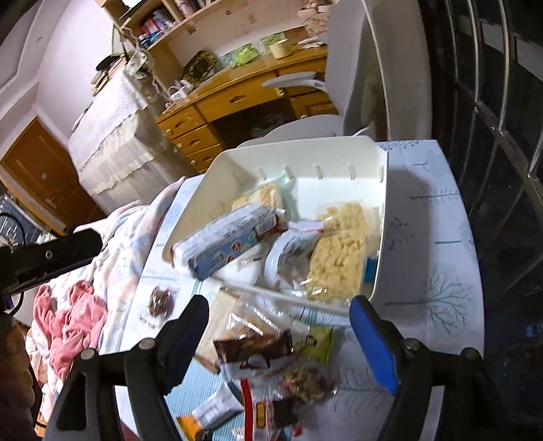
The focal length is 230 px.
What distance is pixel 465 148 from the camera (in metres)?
0.43

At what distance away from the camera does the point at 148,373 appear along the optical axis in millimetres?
57

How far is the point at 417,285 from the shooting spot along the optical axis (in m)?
0.24

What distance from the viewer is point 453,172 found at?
53.1 centimetres

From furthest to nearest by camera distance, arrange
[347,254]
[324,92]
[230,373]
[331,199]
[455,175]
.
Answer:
[324,92] > [455,175] > [331,199] > [347,254] > [230,373]

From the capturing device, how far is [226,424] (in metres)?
0.23

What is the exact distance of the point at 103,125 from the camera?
1.38 meters

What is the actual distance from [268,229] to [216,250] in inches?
3.72

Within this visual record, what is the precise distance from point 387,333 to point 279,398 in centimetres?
21.1

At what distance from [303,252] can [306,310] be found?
8.1 cm

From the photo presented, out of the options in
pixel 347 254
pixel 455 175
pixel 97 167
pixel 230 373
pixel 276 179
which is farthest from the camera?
pixel 97 167

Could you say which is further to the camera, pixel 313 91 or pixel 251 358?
pixel 313 91

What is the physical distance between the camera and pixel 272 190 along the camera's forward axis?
15.83 inches

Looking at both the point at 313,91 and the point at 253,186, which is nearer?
the point at 253,186

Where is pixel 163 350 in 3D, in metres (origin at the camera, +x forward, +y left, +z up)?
(0.071, 0.043, -0.050)

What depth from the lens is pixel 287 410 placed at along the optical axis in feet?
0.67

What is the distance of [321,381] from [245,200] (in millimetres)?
330

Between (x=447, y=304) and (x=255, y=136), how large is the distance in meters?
1.59

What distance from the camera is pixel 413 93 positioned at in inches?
15.07

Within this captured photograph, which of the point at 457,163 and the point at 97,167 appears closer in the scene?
the point at 457,163

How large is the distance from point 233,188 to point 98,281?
0.88 metres

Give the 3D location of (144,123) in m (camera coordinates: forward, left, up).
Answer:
(1.294, 0.876, 0.687)

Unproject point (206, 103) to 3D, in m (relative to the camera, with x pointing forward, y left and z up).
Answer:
(1.113, 0.365, 0.654)
